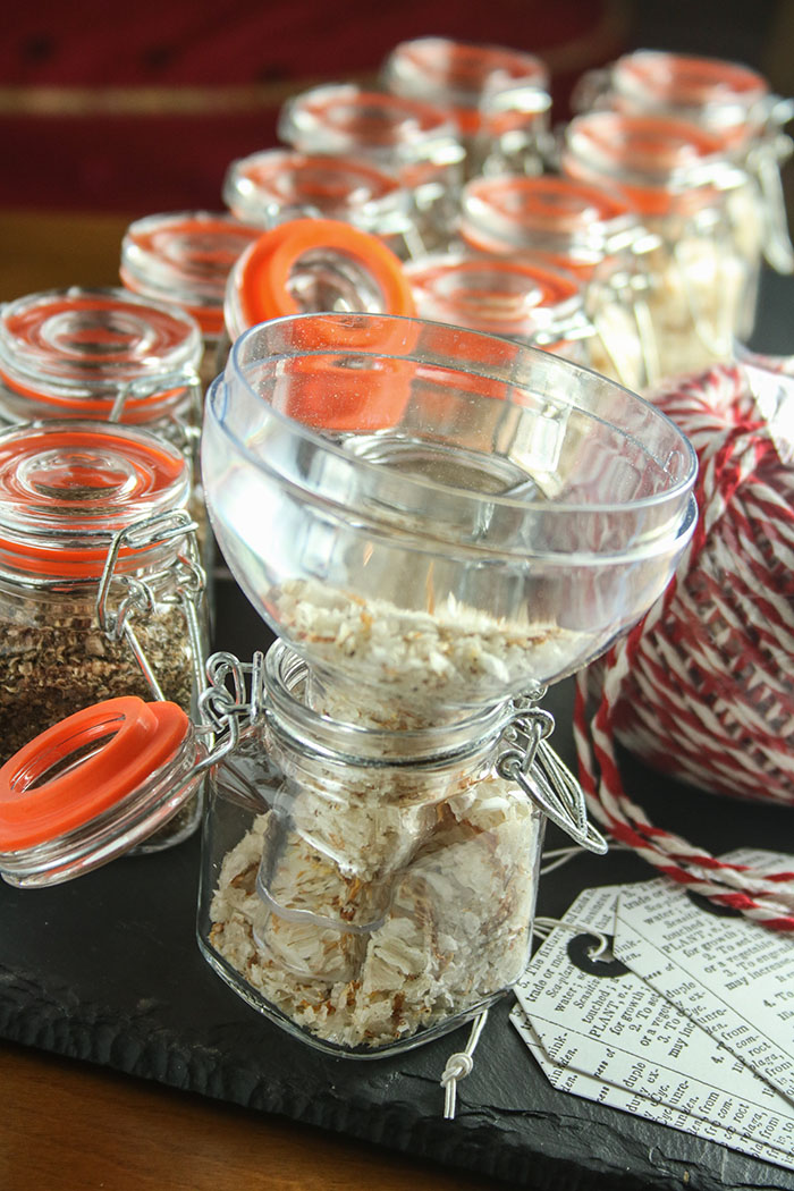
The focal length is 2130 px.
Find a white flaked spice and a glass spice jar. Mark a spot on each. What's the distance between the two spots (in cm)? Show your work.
White flaked spice: at (412, 934), depth ~ 31.2 cm
Glass spice jar: at (365, 871), depth ~ 30.8 cm
Gap in the image plane ~ 1.2 cm
Depth gap = 31.2 - 30.8 = 0.4 cm
Straight-line distance = sqrt(gap in the image plane**2 + depth gap**2) = sqrt(1.2**2 + 0.4**2) = 1.3 cm
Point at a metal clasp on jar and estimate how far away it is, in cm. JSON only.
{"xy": [144, 594], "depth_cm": 33.2}
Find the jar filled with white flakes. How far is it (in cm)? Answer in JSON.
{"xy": [680, 225], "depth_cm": 55.0}
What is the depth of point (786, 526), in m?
0.363
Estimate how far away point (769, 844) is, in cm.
37.9
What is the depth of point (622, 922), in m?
0.352
